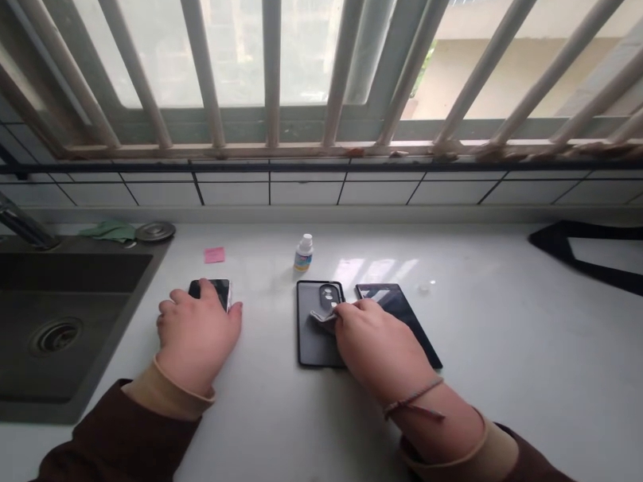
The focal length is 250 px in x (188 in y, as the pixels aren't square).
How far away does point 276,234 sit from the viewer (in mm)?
563

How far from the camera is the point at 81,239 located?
1.529ft

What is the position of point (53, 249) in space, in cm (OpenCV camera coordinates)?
(-57.9, 2.7, 44.3)

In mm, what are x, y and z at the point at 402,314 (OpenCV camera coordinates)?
(120, 152, 444)

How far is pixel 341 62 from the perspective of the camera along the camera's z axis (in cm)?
36.2

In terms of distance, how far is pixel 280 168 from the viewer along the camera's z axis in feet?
1.57

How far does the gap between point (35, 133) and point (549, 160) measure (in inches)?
36.13

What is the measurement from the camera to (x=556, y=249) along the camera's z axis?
628mm

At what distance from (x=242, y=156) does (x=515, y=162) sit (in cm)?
49.9

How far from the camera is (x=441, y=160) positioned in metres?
0.52

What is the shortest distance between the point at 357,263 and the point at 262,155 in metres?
0.33

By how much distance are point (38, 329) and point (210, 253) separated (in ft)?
1.62

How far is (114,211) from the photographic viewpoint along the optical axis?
1.639 ft

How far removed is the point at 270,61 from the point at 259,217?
0.35 metres

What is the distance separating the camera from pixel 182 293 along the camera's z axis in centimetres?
34.1

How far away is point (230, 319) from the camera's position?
34.1cm

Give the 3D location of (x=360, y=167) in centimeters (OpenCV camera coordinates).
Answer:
(7.2, -19.0, 51.5)

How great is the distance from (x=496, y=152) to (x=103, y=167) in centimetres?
72.9
